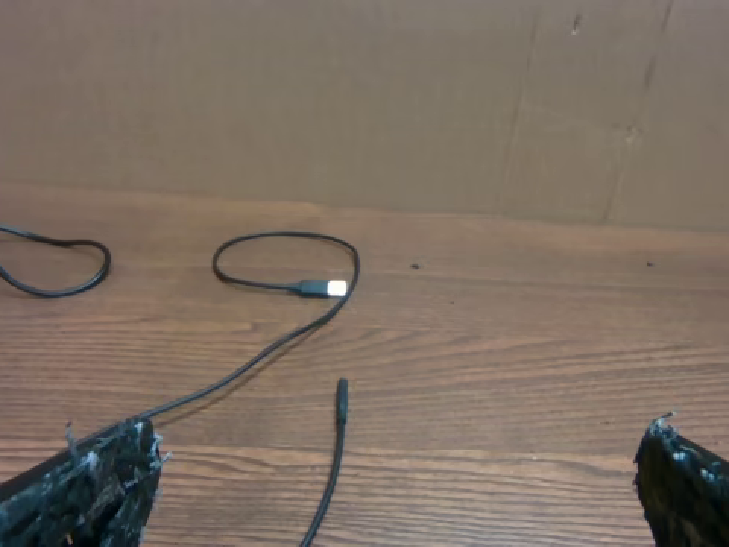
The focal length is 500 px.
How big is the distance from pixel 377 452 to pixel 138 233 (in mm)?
362

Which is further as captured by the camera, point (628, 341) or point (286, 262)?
point (286, 262)

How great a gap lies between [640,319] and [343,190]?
0.363m

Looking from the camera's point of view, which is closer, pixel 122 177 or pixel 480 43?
pixel 480 43

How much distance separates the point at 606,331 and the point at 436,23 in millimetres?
363

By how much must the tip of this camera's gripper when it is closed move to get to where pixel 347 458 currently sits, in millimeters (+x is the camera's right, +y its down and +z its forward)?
(-17, 76, 199)

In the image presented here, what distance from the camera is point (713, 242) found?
58.8 centimetres

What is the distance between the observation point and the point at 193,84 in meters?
0.565

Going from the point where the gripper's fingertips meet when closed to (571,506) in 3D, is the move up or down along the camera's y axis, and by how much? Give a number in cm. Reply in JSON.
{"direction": "down", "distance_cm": 9.8}

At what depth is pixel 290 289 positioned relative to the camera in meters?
0.445

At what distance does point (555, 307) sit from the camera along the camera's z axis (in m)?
0.444

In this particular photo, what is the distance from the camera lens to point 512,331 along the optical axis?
16.08 inches

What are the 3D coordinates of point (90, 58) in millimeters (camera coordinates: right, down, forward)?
(-295, -233, 558)

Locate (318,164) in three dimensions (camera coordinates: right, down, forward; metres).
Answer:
(-0.054, -0.131, 0.602)

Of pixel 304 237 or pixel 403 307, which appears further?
pixel 304 237

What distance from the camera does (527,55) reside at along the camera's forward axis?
533 mm

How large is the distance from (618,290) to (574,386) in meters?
0.169

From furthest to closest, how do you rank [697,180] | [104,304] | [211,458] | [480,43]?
1. [697,180]
2. [480,43]
3. [104,304]
4. [211,458]

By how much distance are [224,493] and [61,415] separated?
0.399 feet

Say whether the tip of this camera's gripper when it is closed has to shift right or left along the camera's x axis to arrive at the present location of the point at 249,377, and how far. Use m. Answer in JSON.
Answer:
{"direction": "left", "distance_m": 0.086}

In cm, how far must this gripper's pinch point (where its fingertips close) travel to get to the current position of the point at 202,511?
21.1

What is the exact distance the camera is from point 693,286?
0.490 m

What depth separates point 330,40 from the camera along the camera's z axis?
536mm

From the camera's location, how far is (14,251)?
0.484 m

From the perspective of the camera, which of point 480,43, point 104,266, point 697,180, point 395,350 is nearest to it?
point 395,350

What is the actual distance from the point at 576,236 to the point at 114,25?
0.564 meters

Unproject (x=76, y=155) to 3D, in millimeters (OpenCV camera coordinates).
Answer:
(-338, -139, 611)
